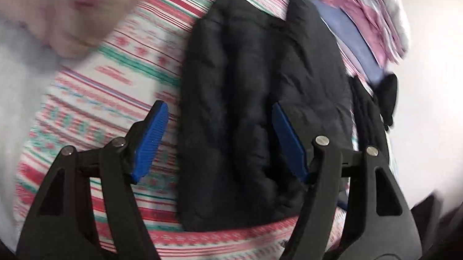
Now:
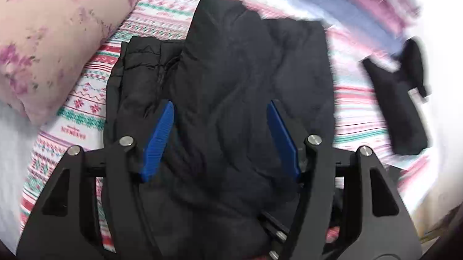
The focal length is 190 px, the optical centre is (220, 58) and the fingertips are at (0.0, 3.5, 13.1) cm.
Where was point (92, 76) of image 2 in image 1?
[140, 15]
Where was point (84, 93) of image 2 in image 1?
[130, 31]
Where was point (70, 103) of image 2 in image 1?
[111, 39]
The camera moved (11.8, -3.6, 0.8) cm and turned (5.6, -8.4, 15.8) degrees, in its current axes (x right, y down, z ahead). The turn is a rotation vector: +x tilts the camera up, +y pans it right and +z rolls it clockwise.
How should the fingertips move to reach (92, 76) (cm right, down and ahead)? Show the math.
Same point in image 1: (140, 15)
Lens distortion: too large to triangulate
Estimated depth ≈ 24.5 cm
Right of the camera ≈ -19.9 cm
Down from the camera ≈ 2.8 cm
From the fingertips = (right, down, depth) - fingertips = (-19.9, 2.8, 24.5) - (0.0, 3.5, 13.1) = (-19.9, -0.7, 11.4) cm
Between the fingers? no
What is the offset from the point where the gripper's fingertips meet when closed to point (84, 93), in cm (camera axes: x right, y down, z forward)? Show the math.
Same point in image 1: (130, 31)
Lens distortion: too large to triangulate
Estimated depth ≈ 22.2 cm
Right of the camera ≈ -19.9 cm
Down from the camera ≈ 5.1 cm
From the fingertips = (right, down, depth) - fingertips = (-19.9, 5.1, 22.2) - (0.0, 3.5, 13.1) = (-19.9, 1.6, 9.1) cm
Between the fingers? no
